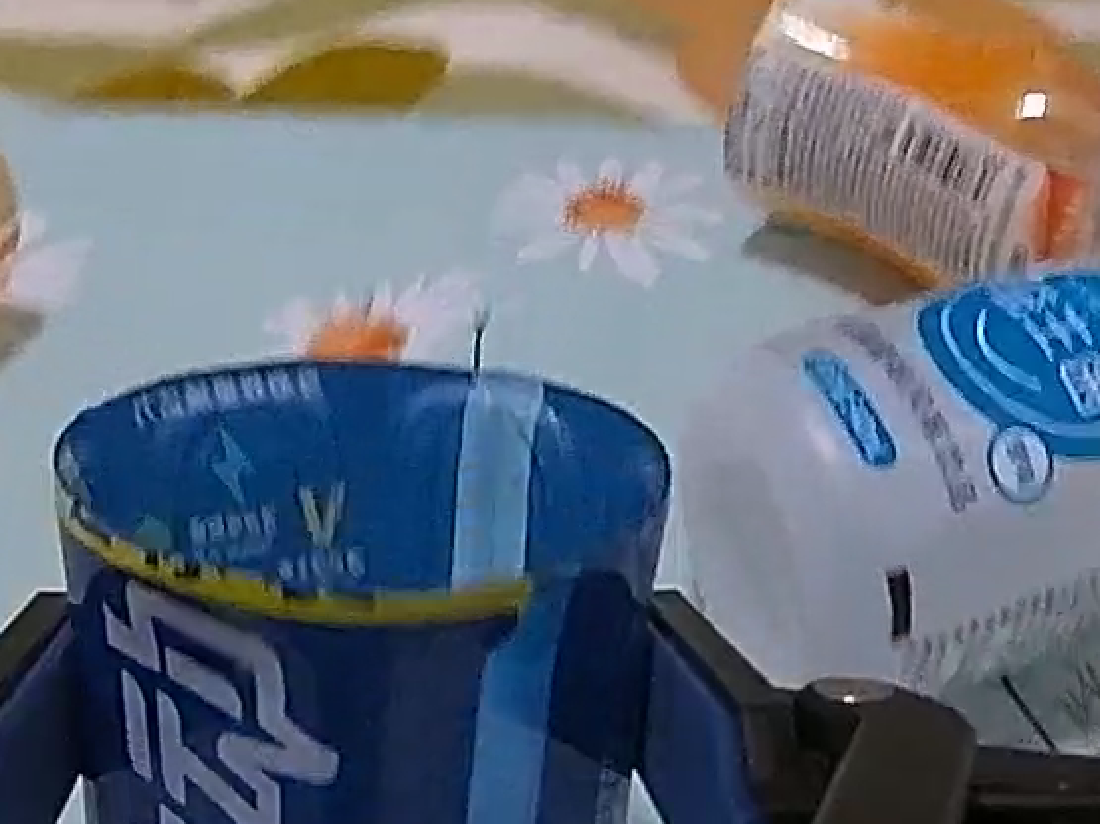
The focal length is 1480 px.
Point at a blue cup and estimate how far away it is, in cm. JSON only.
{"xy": [351, 636], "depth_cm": 11.0}
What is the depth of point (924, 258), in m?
0.291
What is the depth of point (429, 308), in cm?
32.1
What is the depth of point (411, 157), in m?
0.377
